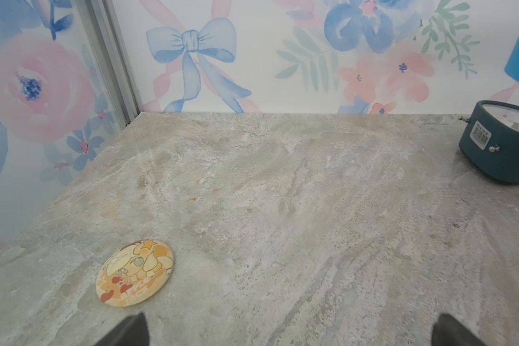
From the camera, which is not to the right of the other, the dark teal clock or the round cartoon badge?

The round cartoon badge

Cutting the print down the middle and keeping only the right piece, would you still have most of the round cartoon badge?

No

Suppose the dark teal clock stays put and the gripper edges right from the camera's view. Does the gap between them shrink?

Yes

